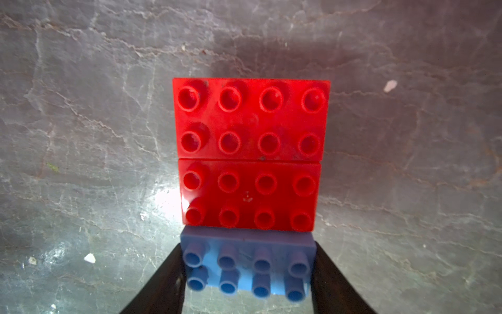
The blue brick near (260, 262) is roughly 31mm across.
Lengthwise, the blue brick near (260, 262) comes in at around 60mm.
From where the picture was taken, the blue brick near (260, 262) is about 84mm away.
The estimated depth of the red lego brick near (248, 119) from the camera is 72mm.
